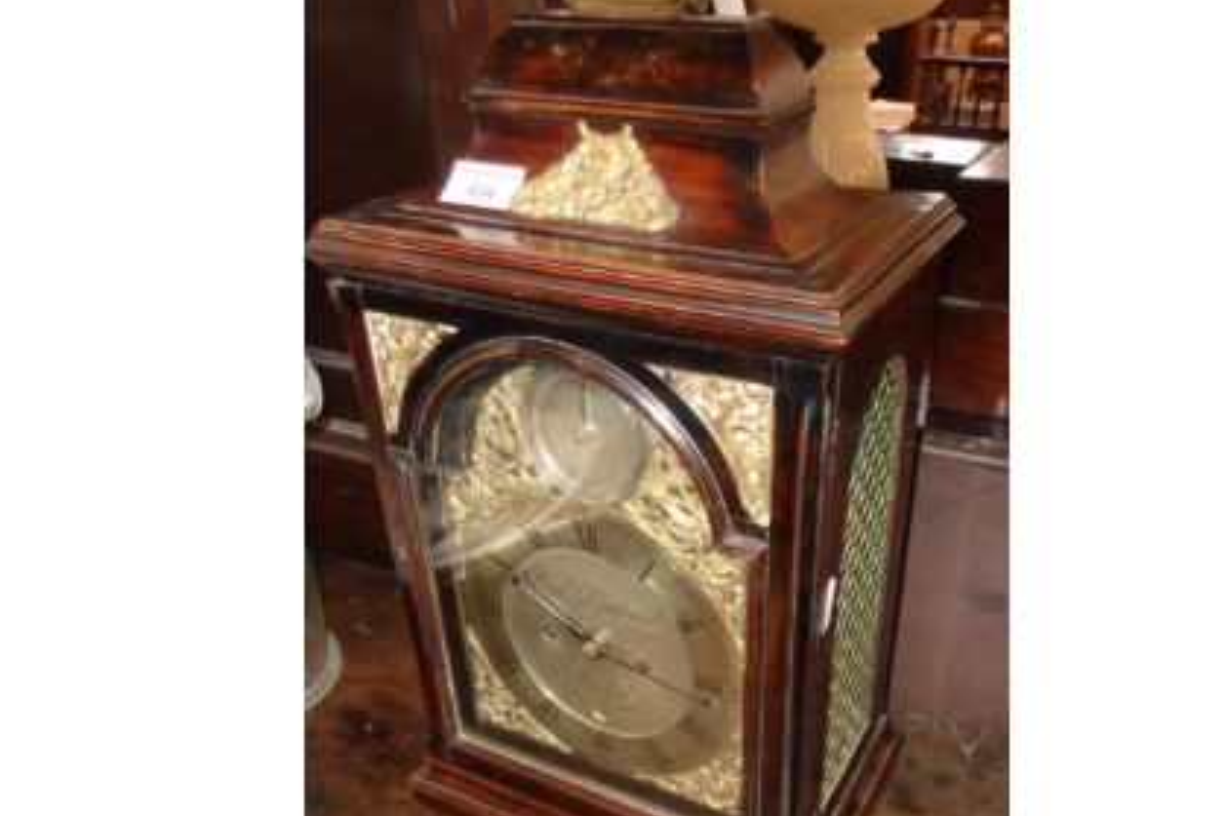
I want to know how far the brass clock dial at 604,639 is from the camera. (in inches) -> 30 in
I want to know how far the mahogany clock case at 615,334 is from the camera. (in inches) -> 26 in
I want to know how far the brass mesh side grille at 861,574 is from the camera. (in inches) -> 30 in
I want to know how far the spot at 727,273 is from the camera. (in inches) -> 24 in
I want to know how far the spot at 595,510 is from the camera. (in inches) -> 28 in
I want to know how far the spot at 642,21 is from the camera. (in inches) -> 25 in
